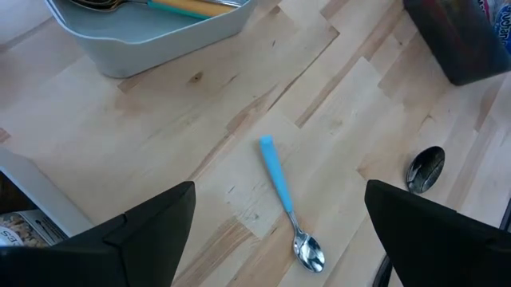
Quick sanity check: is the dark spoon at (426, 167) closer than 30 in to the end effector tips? Yes
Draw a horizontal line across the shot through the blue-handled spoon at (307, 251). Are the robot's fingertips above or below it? Above
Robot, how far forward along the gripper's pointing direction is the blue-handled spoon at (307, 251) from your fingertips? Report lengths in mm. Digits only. 125
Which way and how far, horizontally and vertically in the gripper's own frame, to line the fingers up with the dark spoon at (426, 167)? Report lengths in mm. right by 208; down by 84
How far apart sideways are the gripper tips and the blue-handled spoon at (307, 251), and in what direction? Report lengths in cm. right by 4.3
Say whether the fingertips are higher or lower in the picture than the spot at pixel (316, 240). Higher
